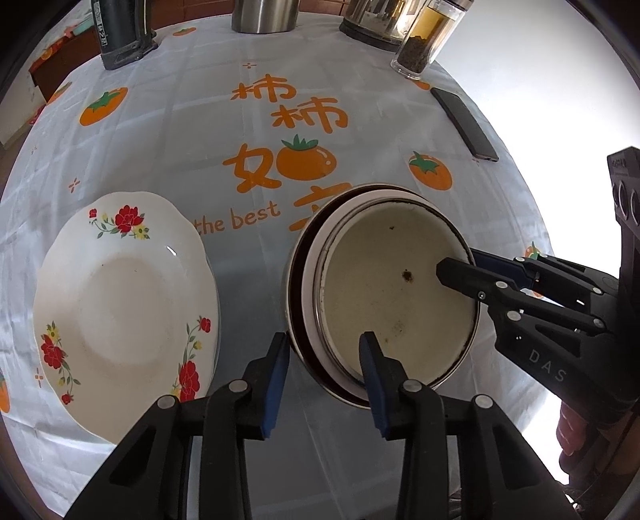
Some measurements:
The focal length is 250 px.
| relative depth the spot at pixel (316, 79) wrt the spot at pixel (463, 341) | 12cm |
| the spot at pixel (274, 265) distance from lens | 18cm |
| depth reading for the spot at pixel (307, 407) | 17cm |
| point-to-point distance the spot at pixel (274, 265)–the spot at pixel (316, 79) | 27cm |
